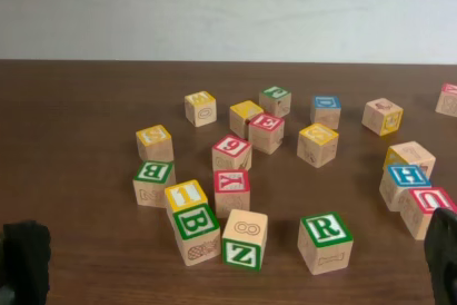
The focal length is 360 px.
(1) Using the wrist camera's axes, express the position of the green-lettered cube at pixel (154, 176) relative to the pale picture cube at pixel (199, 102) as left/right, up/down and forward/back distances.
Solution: Left 3.2 centimeters, down 6.9 centimeters, back 12.3 centimeters.
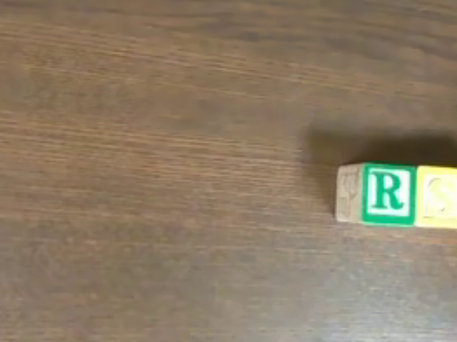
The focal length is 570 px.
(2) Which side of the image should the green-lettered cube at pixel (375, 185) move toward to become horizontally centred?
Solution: Left.
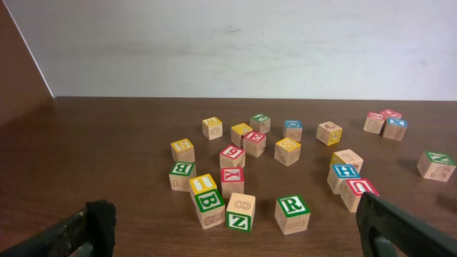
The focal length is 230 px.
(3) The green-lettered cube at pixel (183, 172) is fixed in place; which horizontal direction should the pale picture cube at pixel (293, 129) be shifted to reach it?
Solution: Left.
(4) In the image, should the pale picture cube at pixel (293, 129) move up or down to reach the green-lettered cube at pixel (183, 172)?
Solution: Down.
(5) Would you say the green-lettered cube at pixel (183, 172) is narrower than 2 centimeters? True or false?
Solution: False.
